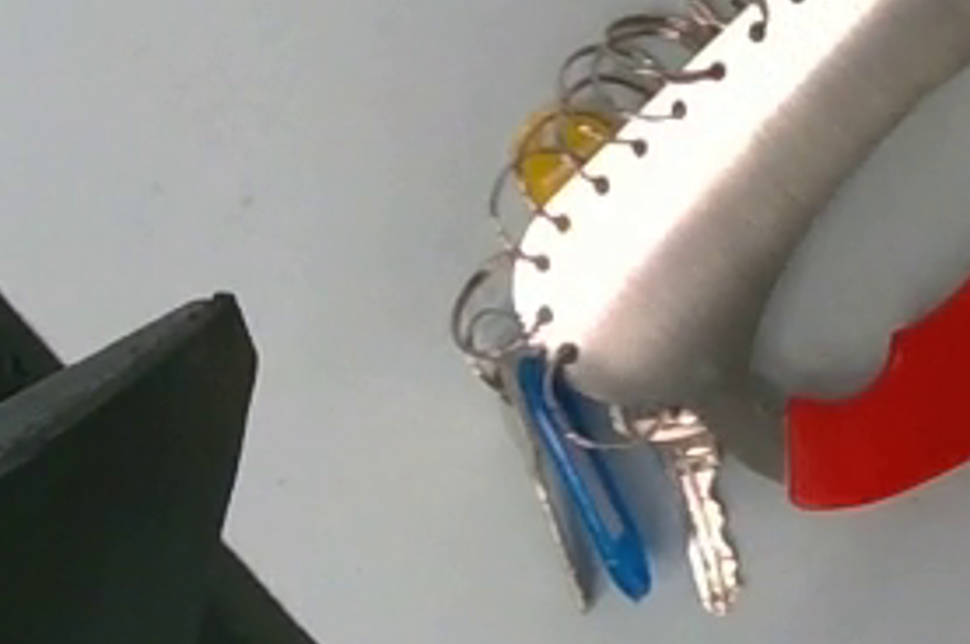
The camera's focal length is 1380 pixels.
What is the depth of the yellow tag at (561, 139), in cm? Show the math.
Physical span ≈ 1.8 cm
Endpoints: (523, 178), (587, 114)
Span in pixels = sqrt((587 - 523)^2 + (178 - 114)^2) = 91 px
Depth = focal length * physical span / span in pixels = 1380 * 1.8 / 91 = 27.3 cm
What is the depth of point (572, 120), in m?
0.26
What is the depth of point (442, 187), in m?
0.28
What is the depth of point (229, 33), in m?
0.29
